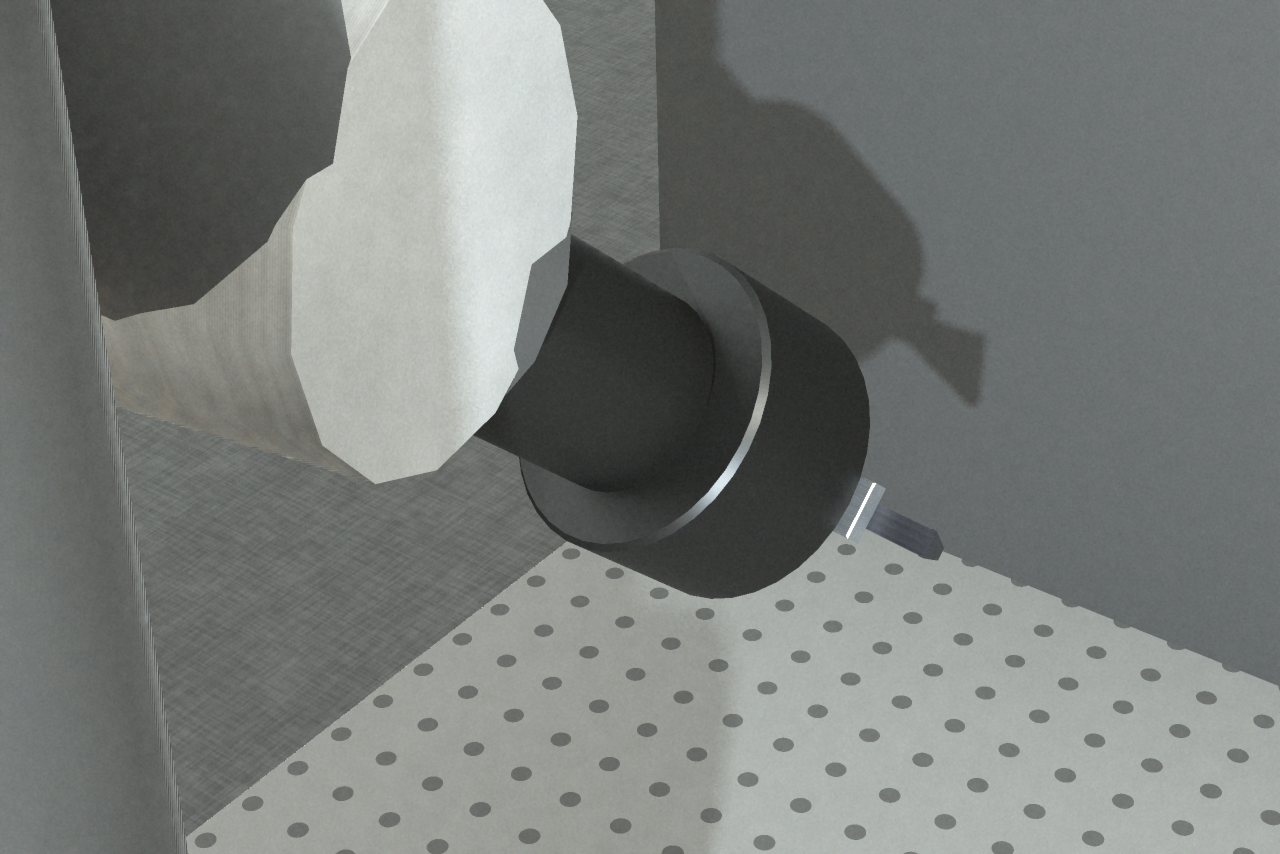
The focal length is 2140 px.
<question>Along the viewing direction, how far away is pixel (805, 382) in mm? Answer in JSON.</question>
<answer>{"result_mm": 549}</answer>
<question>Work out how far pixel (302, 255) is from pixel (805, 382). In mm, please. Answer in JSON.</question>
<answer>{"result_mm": 191}</answer>
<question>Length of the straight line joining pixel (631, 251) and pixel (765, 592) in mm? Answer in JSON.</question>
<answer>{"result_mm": 1722}</answer>
